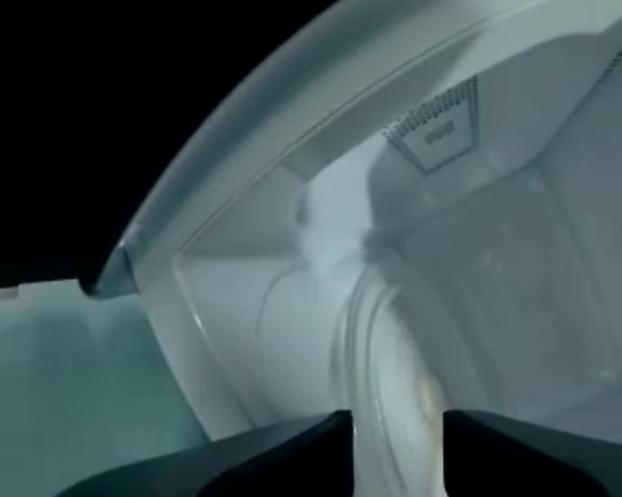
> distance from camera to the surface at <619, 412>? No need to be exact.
approximately 14 cm
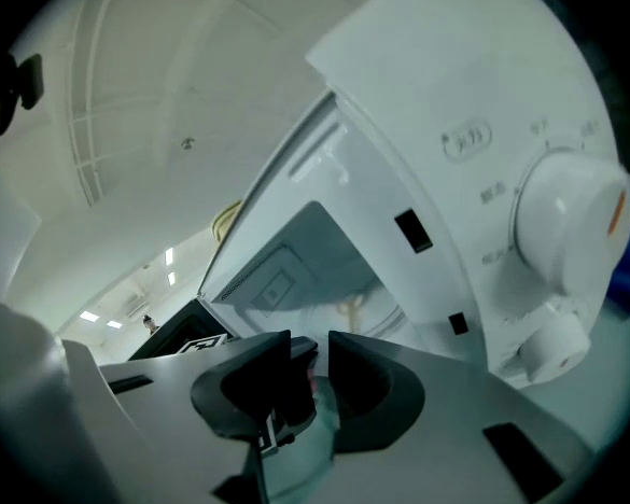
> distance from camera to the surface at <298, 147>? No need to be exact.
approximately 8 cm
